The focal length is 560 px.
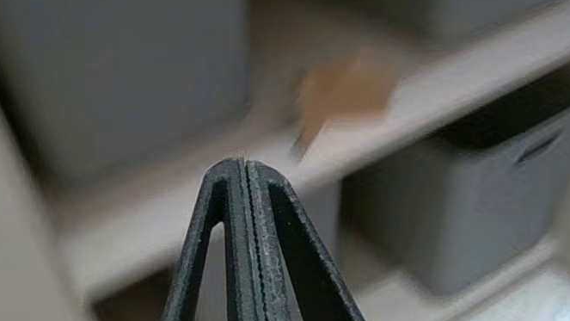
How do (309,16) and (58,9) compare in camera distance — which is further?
(309,16)

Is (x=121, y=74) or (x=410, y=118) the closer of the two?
(x=121, y=74)

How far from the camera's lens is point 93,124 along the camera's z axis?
0.488 m

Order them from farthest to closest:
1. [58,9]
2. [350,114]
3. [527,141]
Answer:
[527,141], [350,114], [58,9]

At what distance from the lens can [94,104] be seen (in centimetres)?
47.9

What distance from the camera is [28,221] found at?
1.196 feet

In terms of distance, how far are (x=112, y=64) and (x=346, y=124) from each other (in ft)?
0.810

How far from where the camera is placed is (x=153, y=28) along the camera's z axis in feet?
1.568

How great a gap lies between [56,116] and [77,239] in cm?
11.0

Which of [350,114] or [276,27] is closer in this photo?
[350,114]

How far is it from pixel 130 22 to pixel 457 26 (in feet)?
1.273

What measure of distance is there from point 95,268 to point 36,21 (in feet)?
0.662

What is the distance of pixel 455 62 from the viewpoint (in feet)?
2.235

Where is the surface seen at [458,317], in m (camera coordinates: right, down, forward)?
(0.262, 0.242, 0.897)

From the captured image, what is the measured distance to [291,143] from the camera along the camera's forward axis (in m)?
0.573

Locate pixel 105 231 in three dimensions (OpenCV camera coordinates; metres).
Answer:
(-0.162, 0.063, 0.483)

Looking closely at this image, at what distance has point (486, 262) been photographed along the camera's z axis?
34.75 inches

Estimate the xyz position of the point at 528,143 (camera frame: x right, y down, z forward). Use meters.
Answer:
(0.296, -0.020, 0.754)

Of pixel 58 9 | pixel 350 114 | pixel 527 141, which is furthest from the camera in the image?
pixel 527 141

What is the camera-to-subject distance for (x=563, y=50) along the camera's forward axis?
69.4 cm

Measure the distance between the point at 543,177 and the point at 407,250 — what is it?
0.682ft

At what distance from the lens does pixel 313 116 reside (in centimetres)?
55.4

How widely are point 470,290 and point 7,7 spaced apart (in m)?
0.775
